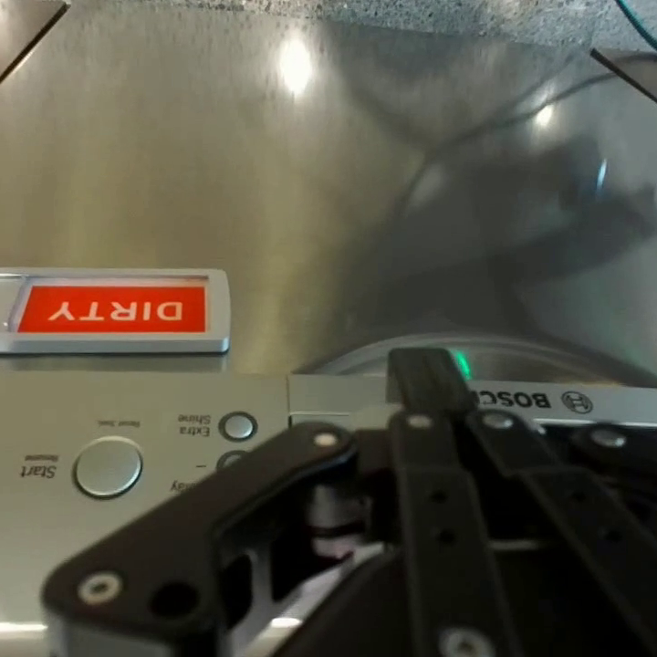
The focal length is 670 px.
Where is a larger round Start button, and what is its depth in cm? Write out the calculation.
Position in the image: (109, 464)
Opposite edges: (74, 467), (141, 467)
Apparent size = 141 − 74 = 67 px
Actual size ≈ 2.2 cm
Depth = focal length × actual size ÷ apparent size = 670 × 2.2 ÷ 67 = 22.0 cm
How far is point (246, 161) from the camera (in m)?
0.445
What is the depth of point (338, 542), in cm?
12.4
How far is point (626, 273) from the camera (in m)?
0.377
